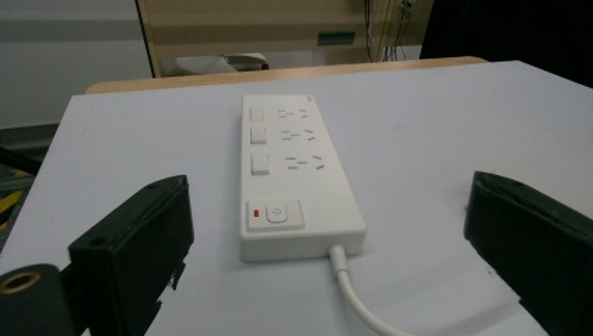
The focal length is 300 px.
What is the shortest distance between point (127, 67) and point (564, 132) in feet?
4.772

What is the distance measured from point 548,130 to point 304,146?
0.340 metres

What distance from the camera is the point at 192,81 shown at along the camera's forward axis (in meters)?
0.492

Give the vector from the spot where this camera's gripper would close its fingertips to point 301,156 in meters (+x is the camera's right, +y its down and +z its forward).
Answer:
(-0.006, -0.018, 0.155)

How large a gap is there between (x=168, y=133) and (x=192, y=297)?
19.9 centimetres

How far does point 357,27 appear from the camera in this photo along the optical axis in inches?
62.70

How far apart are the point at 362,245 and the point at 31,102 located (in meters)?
1.581

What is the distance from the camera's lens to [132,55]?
1271 mm

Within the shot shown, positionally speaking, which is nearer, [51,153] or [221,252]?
[221,252]

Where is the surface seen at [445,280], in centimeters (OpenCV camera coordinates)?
(10.1, 7.7, 20.6)

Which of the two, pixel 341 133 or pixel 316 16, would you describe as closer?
pixel 341 133

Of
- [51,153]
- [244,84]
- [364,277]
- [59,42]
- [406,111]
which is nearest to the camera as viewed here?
[364,277]

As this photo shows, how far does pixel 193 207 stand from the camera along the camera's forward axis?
244 mm

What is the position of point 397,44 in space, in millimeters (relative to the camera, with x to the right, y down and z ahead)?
(575, -707, 1722)

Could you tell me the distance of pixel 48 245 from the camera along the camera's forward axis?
0.681 ft

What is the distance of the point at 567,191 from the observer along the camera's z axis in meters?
0.293

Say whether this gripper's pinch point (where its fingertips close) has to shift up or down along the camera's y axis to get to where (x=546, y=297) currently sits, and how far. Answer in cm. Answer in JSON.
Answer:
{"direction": "down", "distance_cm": 2.2}

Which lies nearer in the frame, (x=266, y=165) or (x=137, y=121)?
(x=266, y=165)

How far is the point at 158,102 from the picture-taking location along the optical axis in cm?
38.2

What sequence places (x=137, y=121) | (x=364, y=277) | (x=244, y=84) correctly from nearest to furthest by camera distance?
(x=364, y=277)
(x=137, y=121)
(x=244, y=84)

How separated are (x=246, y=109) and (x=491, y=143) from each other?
28.8 cm

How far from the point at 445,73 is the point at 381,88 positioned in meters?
0.164

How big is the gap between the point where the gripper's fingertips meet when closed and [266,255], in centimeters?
11.0

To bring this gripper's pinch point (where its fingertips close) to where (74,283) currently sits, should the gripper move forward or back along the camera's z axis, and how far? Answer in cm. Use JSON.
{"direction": "back", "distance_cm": 5.5}

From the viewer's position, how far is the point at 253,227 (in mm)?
202

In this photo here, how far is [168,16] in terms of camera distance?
4.160 ft

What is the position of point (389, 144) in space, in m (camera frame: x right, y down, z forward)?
(0.103, -0.026, 0.339)
